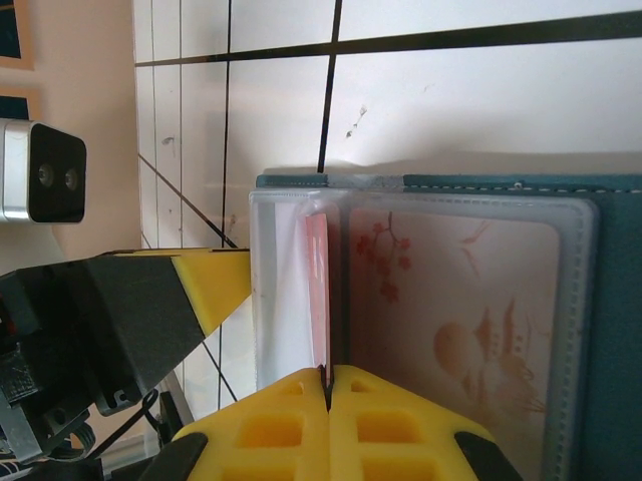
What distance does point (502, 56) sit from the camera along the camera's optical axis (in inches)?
3.21

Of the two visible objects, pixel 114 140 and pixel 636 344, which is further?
pixel 114 140

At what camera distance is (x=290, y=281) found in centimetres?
14.6

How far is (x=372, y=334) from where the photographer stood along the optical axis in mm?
118

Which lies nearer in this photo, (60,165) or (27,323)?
(27,323)

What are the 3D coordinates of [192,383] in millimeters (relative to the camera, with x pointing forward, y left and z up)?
(353, 115, -124)

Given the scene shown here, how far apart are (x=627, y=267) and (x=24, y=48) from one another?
0.596 m

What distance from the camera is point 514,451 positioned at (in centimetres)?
8.5

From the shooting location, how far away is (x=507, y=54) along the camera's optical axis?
0.264 ft

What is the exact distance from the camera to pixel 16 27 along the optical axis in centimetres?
44.3

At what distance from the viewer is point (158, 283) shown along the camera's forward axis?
0.156 m

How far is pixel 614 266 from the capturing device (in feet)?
0.221

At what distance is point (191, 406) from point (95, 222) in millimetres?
322

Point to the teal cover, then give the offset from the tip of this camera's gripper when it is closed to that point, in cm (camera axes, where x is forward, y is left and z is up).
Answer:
[612,302], offset (-2.5, -4.8, 2.4)

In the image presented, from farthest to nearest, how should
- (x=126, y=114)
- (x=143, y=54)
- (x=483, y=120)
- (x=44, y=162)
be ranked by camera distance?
(x=126, y=114), (x=143, y=54), (x=44, y=162), (x=483, y=120)

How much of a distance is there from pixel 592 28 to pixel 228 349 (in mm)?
239

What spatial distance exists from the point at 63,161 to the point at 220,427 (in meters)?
0.168

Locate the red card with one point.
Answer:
(319, 291)

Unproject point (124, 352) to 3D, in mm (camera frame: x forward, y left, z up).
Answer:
(157, 78, -43)
